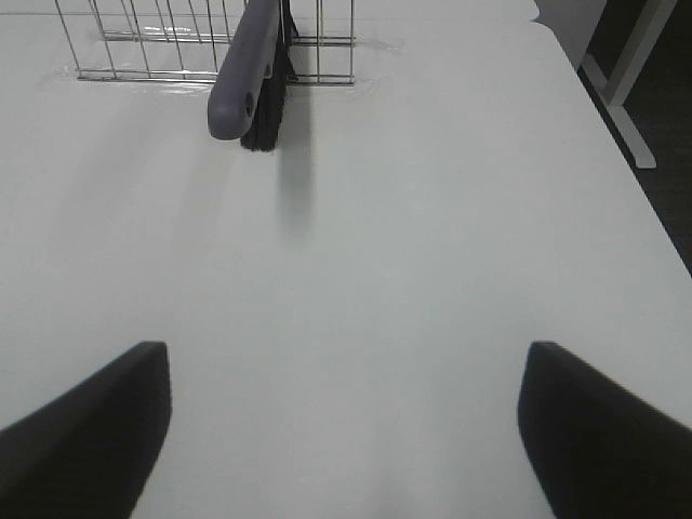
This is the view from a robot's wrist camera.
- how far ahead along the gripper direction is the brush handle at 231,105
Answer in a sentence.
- The forward offset of the brush handle at 231,105 from the gripper's fingertips along the tool axis is 0.256 m.
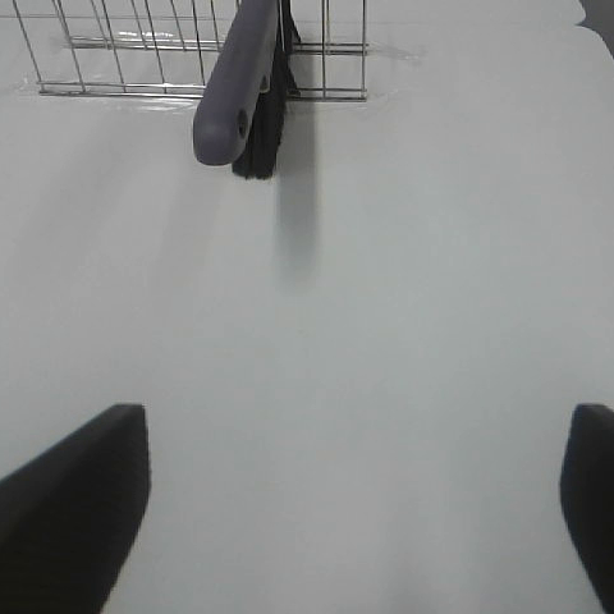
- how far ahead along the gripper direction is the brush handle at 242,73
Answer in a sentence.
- The forward offset of the brush handle at 242,73 from the gripper's fingertips along the tool axis is 0.309 m.
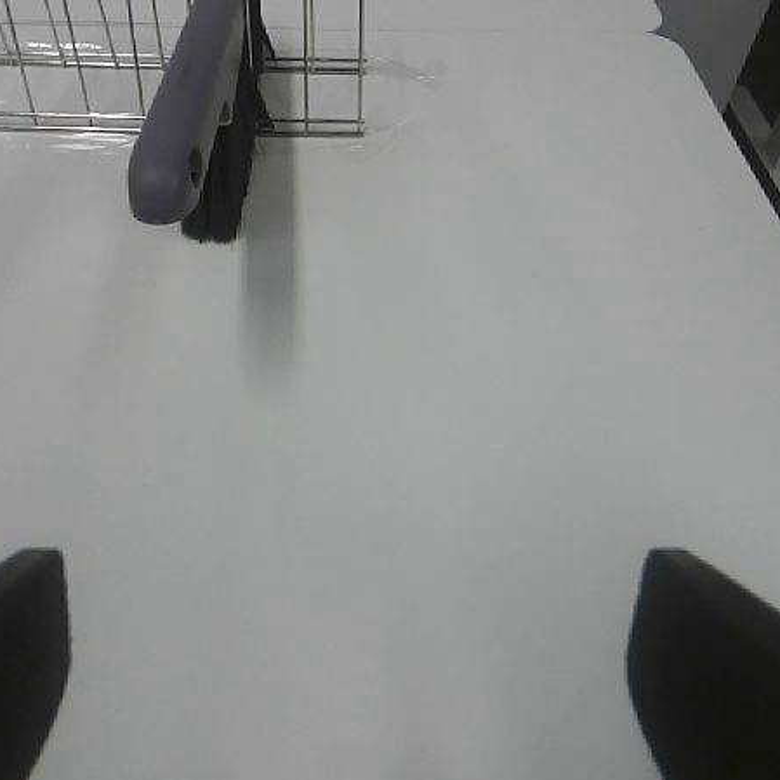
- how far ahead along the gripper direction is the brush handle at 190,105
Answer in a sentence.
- The forward offset of the brush handle at 190,105 from the gripper's fingertips along the tool axis is 0.303 m.
